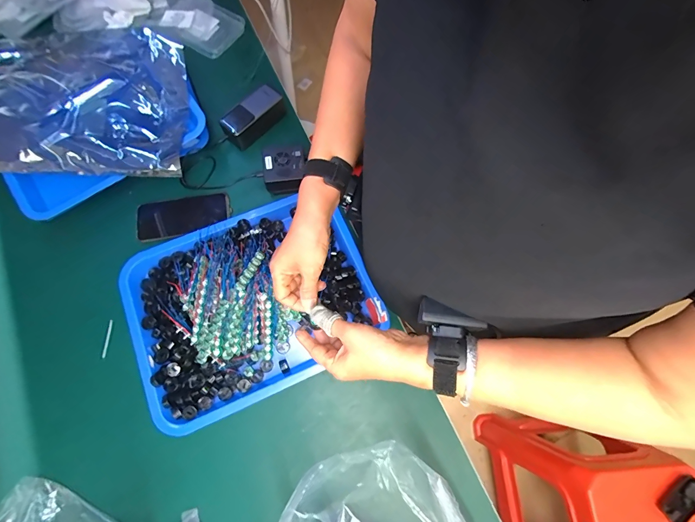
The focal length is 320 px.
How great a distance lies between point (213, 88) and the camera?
26.76 inches

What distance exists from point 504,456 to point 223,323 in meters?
1.041

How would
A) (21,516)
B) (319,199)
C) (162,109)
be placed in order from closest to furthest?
(319,199)
(21,516)
(162,109)

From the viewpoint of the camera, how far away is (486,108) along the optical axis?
180 mm

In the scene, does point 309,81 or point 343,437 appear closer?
point 343,437

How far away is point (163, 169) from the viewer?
551 mm

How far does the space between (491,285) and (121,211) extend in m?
0.622

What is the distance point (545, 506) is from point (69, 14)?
1.910 m

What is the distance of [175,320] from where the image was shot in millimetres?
486

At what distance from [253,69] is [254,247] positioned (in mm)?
445

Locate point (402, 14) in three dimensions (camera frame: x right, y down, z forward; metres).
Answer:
(0.038, -0.169, 0.222)

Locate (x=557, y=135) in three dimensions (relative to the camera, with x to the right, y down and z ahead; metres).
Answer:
(0.107, -0.064, 0.166)

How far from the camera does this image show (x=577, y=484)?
0.760 metres

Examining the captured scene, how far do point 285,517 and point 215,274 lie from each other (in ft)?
1.074

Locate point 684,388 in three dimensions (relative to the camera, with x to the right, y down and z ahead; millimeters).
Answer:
(220, 84, 212)

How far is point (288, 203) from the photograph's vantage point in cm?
59.0

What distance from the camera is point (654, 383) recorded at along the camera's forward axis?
8.85 inches

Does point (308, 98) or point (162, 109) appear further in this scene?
point (308, 98)

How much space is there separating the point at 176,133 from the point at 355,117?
37.1 centimetres

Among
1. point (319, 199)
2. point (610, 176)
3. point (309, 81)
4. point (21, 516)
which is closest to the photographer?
point (610, 176)

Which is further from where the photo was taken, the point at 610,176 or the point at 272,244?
the point at 272,244

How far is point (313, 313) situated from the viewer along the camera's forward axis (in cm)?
38.6

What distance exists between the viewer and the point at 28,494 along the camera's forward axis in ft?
1.477
